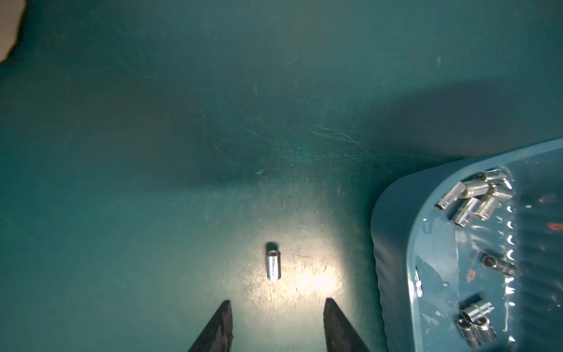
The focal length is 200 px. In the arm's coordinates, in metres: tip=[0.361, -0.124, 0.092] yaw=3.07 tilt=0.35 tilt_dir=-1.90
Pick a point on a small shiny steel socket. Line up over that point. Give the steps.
Small shiny steel socket: at (272, 255)
Spot straight below the gripper: (271, 232)
Offset right in the image ≈ 0.001 m
Offset up in the image ≈ -0.018 m
Image right, in the arm's axes = (cos(yaw), sin(yaw)) = (cos(3.07), sin(3.07)) = (-0.997, 0.072)
Image up, in the arm's axes = (-sin(yaw), cos(yaw)) = (-0.072, -0.997)
Move = offset right × image right + offset up × image up = 0.001 × (-0.997, 0.072) + (-0.018) × (-0.072, -0.997) = (0.000, 0.018) m
Goal = tip + move = (0.361, -0.124) + (0.000, 0.018) = (0.361, -0.106) m
Length of the move = √(0.000² + 0.018²) = 0.018 m
Lined up to begin with (within 0.02 m)? 0.018 < 0.02, so yes
